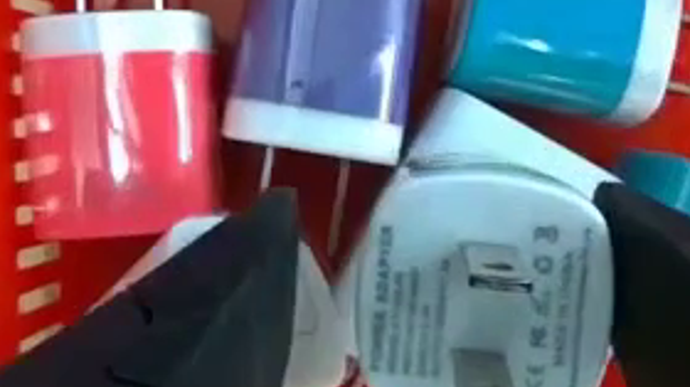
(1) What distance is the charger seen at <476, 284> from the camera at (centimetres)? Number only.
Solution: 10.2
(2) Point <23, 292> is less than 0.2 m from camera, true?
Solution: yep
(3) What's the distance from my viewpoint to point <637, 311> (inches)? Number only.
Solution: 3.7
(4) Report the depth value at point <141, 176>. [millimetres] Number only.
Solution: 125
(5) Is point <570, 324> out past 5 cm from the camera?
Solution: yep
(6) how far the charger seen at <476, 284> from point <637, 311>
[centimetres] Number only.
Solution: 1.9
